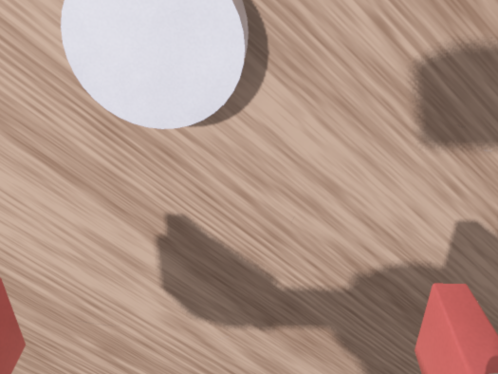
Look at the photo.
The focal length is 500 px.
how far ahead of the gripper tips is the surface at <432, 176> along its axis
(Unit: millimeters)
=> Approx. 68 mm.
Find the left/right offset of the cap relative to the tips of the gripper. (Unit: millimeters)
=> Left by 20 mm.
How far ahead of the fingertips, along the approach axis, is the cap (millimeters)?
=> Approx. 56 mm.
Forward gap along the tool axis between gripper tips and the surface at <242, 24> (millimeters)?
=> Approx. 57 mm.
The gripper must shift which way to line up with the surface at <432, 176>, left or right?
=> Right.
